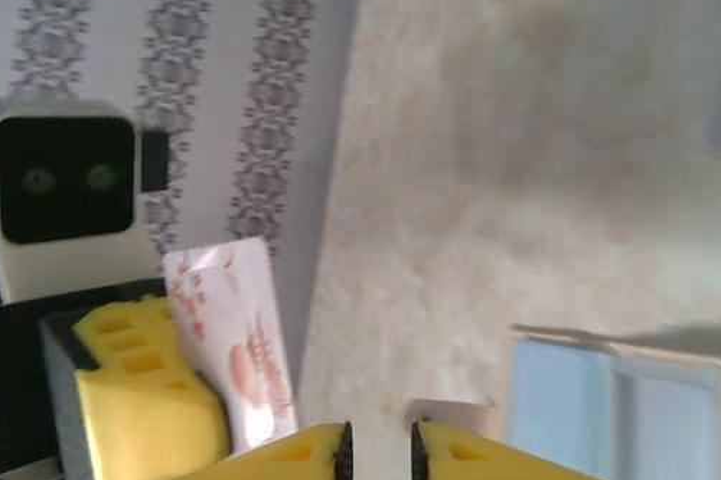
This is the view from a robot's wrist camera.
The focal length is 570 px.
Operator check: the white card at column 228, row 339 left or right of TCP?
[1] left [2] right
[1] left
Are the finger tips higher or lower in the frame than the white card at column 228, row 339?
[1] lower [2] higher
[1] lower
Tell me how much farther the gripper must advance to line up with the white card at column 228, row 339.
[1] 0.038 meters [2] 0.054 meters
[1] 0.038 meters
